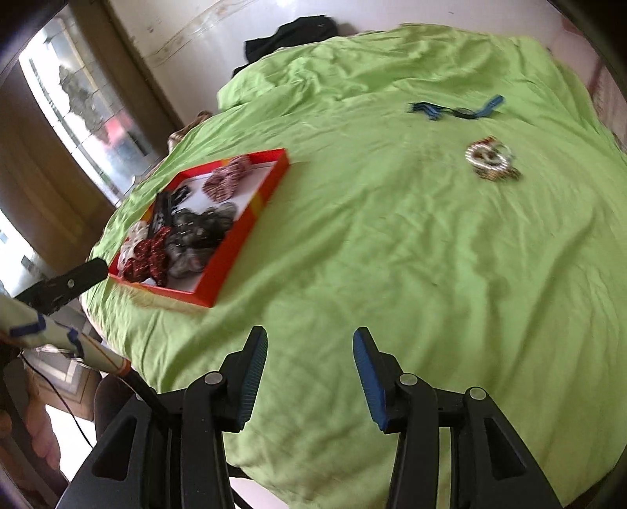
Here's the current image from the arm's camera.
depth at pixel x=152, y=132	90.6 cm.
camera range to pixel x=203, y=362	19.6 cm.
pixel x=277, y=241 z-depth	25.8 cm.
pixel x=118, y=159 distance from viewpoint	79.5 cm.
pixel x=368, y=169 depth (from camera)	28.6 cm.
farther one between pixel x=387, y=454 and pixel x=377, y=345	Pixel x=377, y=345.
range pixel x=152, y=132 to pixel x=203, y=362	129.6 cm.
